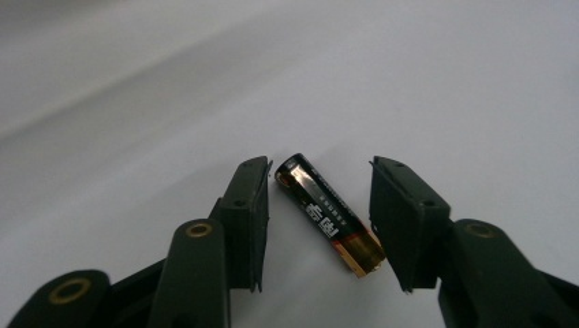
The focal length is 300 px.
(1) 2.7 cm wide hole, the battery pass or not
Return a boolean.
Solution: True
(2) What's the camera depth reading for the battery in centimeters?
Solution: 10.8 cm.
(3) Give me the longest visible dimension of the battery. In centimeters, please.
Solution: 5.0 cm.
